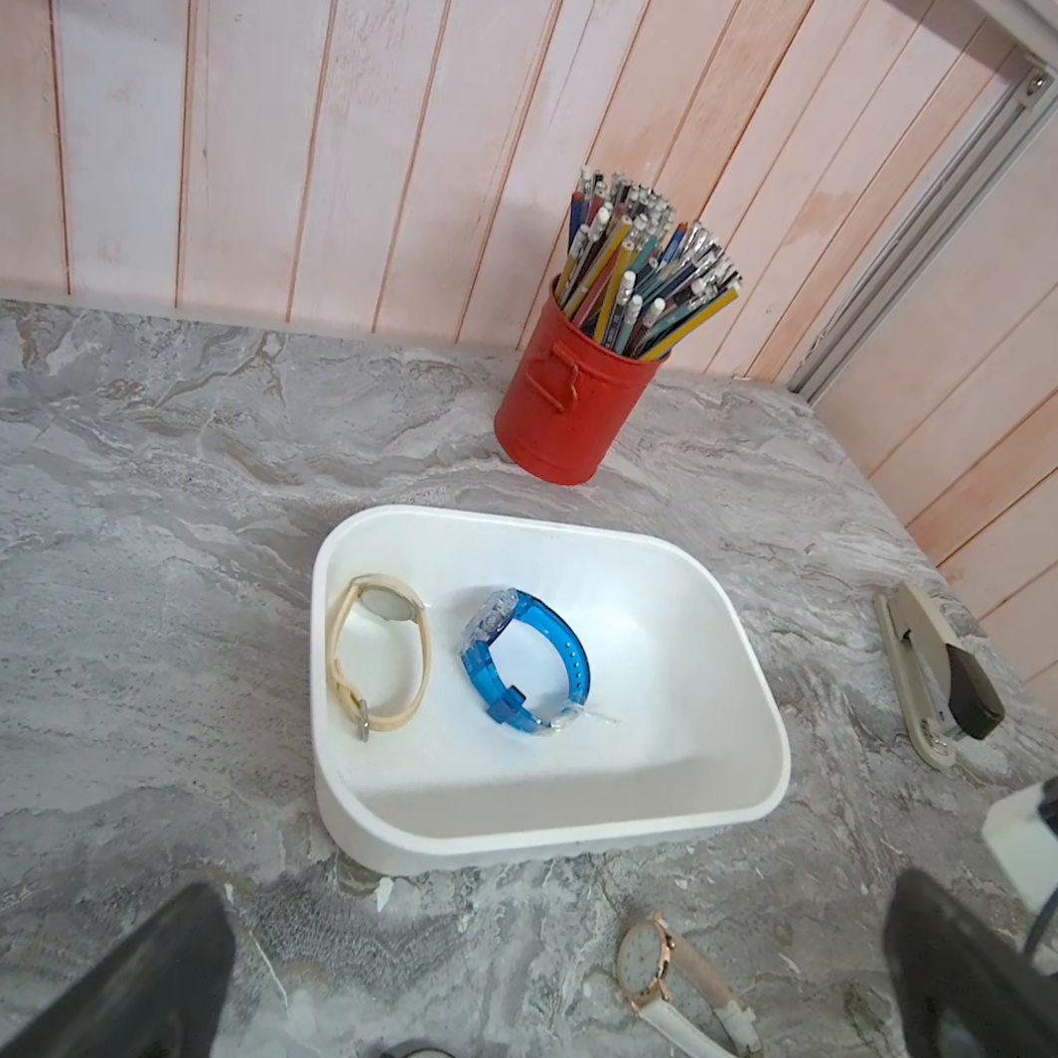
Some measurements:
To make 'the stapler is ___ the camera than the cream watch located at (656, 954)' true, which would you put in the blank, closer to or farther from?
farther from

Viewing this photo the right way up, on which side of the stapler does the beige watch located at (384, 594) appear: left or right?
left

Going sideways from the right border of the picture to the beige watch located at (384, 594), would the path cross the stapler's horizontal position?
yes

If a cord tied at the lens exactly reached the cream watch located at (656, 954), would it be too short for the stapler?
yes

